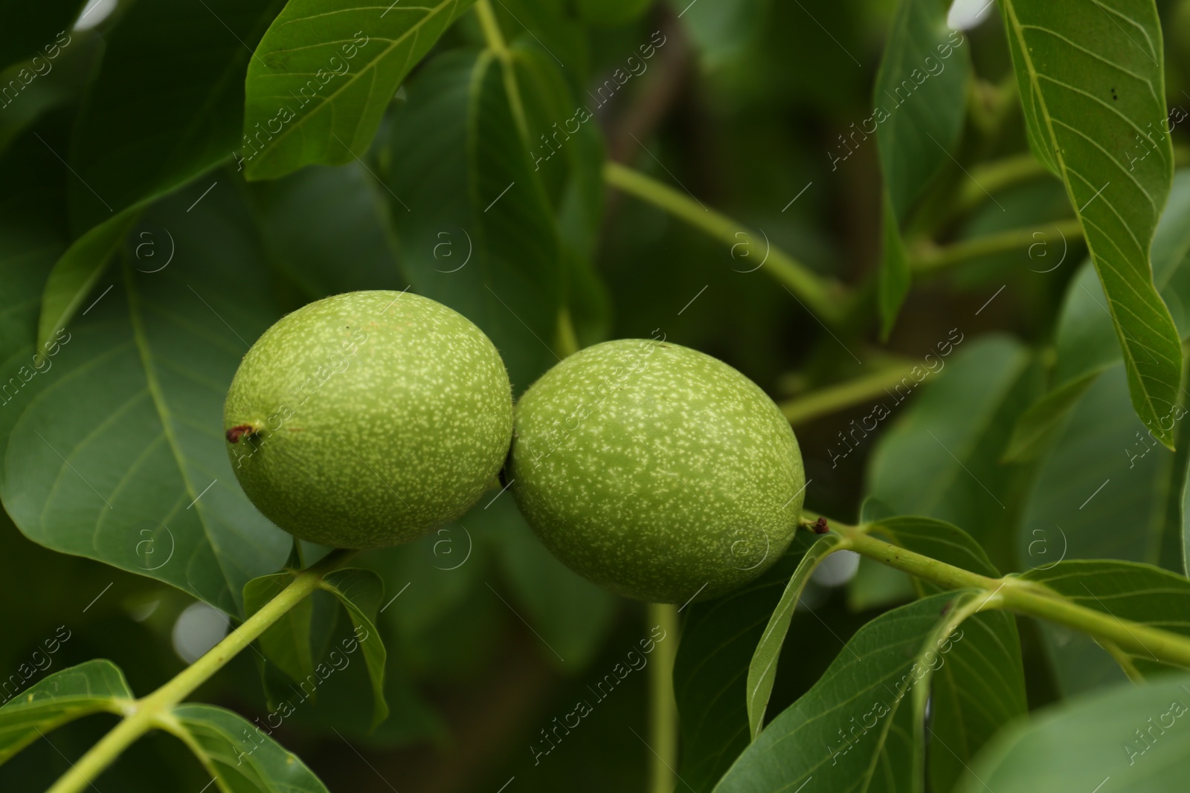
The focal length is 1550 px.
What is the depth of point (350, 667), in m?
0.329
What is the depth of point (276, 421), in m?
0.230
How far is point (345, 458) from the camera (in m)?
0.230
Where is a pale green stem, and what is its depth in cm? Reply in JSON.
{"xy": [737, 234], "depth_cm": 38.5}
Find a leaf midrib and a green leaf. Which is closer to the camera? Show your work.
Leaf midrib: at (169, 418), depth ~ 26.6 cm
Green leaf: at (477, 209), depth ~ 30.3 cm
Comparison: 26.6 < 30.3
Closer: leaf midrib
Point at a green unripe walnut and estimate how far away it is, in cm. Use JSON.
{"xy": [656, 471], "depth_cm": 24.0}
